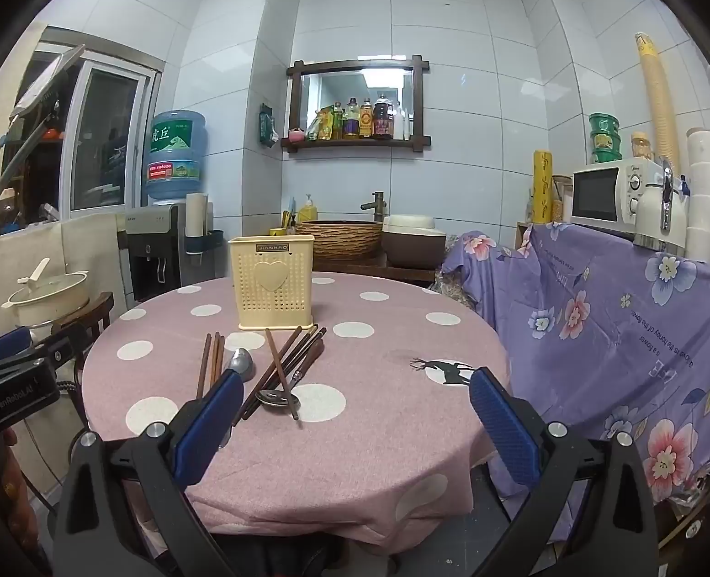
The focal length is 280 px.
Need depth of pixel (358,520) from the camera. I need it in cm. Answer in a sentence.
Relative to the camera, pixel (358,520) sits at a depth of 17.1 cm.

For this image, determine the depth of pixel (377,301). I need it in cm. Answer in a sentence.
In this image, the depth of pixel (377,301) is roughly 63.6 cm.

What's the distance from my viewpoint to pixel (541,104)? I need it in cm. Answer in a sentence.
The picture puts pixel (541,104) at a depth of 106.2 cm.

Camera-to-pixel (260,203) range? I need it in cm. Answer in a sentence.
The camera's distance to pixel (260,203) comes out to 125.4 cm.

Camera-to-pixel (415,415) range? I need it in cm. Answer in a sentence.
Seen from the camera, pixel (415,415) lies at a depth of 27.2 cm.

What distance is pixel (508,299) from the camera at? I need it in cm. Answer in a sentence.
From the lens, pixel (508,299) is about 88.2 cm away.

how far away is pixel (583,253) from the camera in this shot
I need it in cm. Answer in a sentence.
The picture puts pixel (583,253) at a depth of 68.1 cm.

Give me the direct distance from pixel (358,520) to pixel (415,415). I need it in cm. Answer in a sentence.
Measured point to point, pixel (358,520) and pixel (415,415) are 13.0 cm apart.

